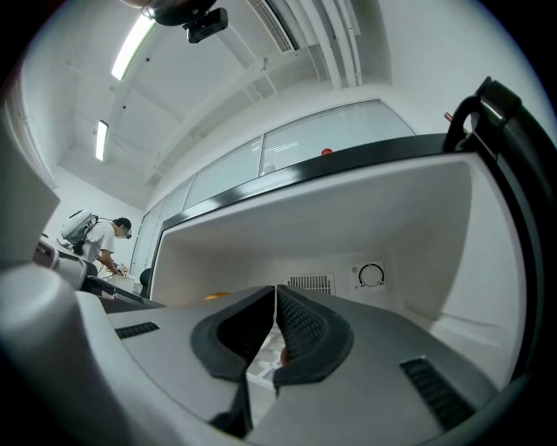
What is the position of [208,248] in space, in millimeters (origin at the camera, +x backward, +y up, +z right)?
(-230, -53, -136)

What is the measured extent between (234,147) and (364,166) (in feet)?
4.798

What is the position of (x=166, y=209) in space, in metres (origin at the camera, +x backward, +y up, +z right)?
(-1.608, 0.172, -1.694)

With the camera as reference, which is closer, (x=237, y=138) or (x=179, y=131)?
(x=237, y=138)

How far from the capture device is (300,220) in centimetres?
12.8

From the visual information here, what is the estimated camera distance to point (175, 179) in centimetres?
188.1

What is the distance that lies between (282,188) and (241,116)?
7.050ft

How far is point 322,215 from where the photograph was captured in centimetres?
11.7

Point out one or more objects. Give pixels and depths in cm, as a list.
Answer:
- thermostat dial (372, 276): 19.9 cm

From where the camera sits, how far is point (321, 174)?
8.8 centimetres

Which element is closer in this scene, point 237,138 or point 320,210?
point 320,210

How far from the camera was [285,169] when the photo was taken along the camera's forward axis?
0.105 metres

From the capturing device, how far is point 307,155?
772 mm

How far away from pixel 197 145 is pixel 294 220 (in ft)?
9.435

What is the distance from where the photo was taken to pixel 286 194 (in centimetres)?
9.8

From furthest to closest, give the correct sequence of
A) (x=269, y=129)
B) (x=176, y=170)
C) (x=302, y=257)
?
(x=176, y=170)
(x=269, y=129)
(x=302, y=257)

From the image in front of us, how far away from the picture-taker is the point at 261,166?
910 mm

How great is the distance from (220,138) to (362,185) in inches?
79.80
